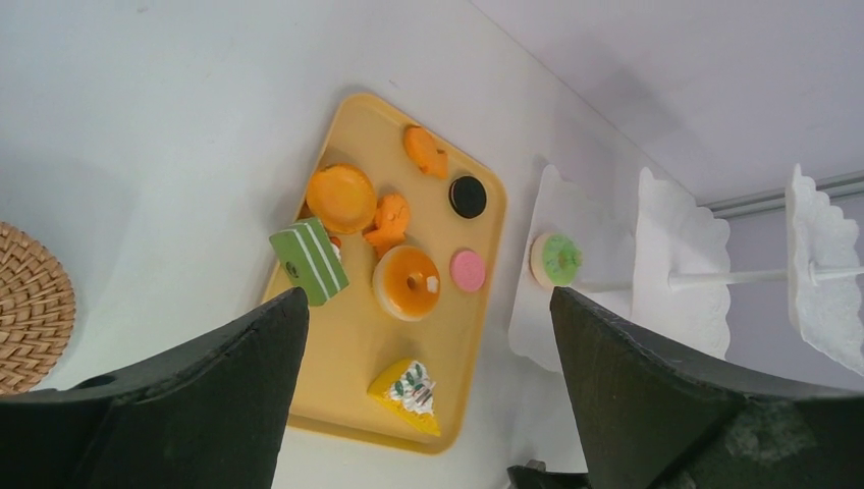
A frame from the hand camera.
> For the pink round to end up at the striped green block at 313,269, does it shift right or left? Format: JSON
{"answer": "left"}
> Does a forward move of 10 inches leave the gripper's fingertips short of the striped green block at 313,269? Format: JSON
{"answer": false}
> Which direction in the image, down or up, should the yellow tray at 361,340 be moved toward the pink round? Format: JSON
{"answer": "up"}
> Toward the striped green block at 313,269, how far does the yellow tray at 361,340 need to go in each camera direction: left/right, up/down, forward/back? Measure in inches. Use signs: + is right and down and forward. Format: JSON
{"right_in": -1.1, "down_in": -2.6, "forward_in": -2.0}
